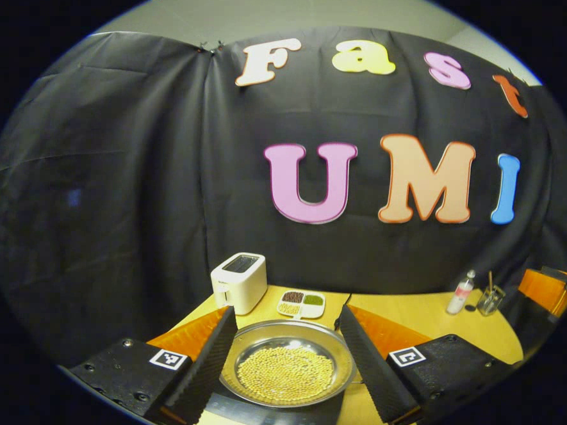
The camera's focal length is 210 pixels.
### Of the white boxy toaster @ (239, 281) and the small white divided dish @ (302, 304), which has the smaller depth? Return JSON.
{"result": "white boxy toaster"}

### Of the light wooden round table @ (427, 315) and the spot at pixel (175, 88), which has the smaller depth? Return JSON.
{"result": "light wooden round table @ (427, 315)"}

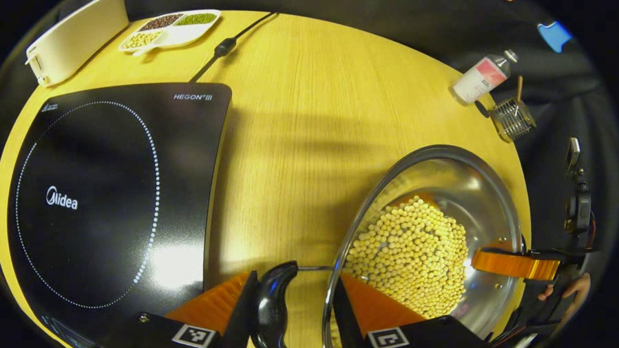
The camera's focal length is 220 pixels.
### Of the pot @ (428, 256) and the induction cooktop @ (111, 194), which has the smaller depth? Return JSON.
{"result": "induction cooktop"}

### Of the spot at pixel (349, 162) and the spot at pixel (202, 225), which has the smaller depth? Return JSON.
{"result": "spot at pixel (202, 225)"}

